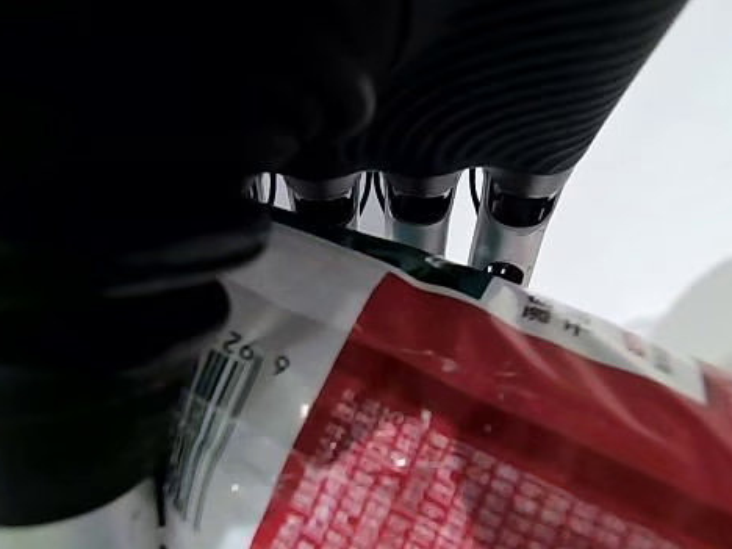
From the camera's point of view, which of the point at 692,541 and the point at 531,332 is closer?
the point at 692,541

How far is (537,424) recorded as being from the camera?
0.063m

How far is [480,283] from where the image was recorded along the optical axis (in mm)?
81

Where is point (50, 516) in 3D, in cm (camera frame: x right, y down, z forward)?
(-4.1, 3.1, 5.8)

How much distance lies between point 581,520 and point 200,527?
5.4 cm

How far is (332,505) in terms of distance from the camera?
62 millimetres

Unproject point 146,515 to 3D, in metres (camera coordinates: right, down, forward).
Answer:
(-0.032, 0.035, 0.066)

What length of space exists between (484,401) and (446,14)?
0.156 ft

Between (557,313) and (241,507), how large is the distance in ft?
0.192

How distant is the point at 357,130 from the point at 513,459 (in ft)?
0.157

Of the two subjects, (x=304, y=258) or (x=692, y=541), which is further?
(x=304, y=258)

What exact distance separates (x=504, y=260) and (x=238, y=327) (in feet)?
0.263

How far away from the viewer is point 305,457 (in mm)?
65

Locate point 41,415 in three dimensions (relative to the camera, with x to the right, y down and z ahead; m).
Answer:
(-0.037, 0.016, 0.052)

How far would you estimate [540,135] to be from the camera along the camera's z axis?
0.072 metres

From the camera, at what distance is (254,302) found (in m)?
0.075

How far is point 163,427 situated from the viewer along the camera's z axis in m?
0.062

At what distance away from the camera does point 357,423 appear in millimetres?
65

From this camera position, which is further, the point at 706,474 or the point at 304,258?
the point at 304,258

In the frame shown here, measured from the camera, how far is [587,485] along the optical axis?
0.058 m
